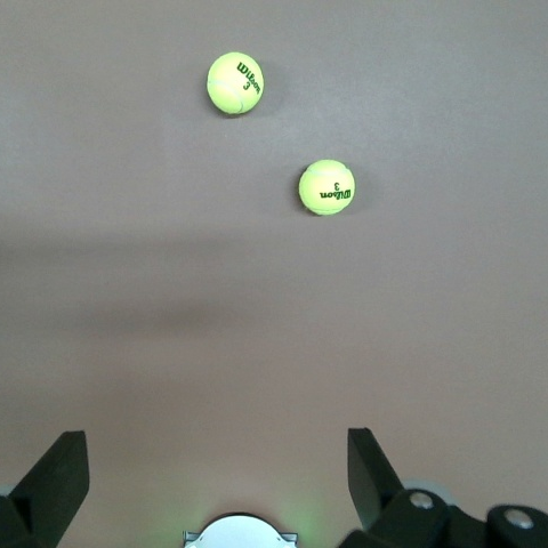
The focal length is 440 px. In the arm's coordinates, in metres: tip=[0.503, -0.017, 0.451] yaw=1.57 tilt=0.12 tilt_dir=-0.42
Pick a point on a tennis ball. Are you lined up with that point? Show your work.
Tennis ball: pixel (235, 82)
Spot straight below the gripper: (251, 246)
Error right in the image ≈ -0.014 m
Error up in the image ≈ 0.199 m
Image right, in the arm's axes = (cos(yaw), sin(yaw)) = (cos(1.57), sin(1.57)) = (0.001, 1.000)
Image up, in the arm's axes = (-sin(yaw), cos(yaw)) = (-1.000, 0.001)
Move = error right × image right + error up × image up = -0.014 × (0.001, 1.000) + 0.199 × (-1.000, 0.001) = (-0.199, -0.014) m
Target = tip + move = (0.503, -0.017) + (-0.199, -0.014) = (0.304, -0.031) m
Distance to move = √((-0.199)² + (-0.014)²) = 0.199 m
Lined up (within 0.02 m)? 0.199 ≥ 0.02, so no
